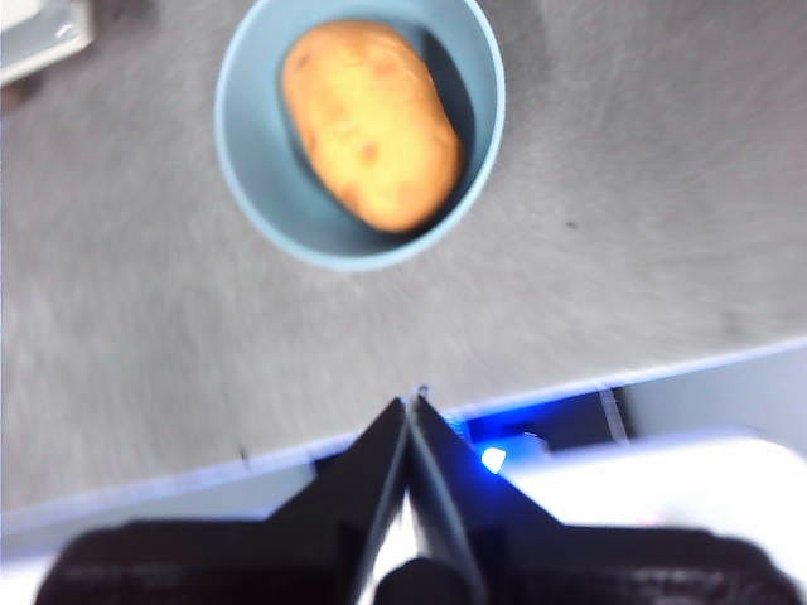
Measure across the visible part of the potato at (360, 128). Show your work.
Actual size ~ 5.9 cm
Endpoints: (305, 153), (438, 95)
Size in pixels = sqrt((438 - 305)**2 + (153 - 95)**2) = 145 px
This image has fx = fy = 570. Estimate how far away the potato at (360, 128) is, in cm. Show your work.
Distance from the camera = focal length * actual size / size in pixels = 570 * 5.9 / 145 = 23.2 cm
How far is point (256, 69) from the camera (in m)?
0.246
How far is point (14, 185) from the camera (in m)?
0.341
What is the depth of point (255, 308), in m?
0.303
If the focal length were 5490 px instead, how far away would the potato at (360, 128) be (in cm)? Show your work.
Distance from the camera = focal length * actual size / size in pixels = 5490 * 5.9 / 145 = 223.4 cm
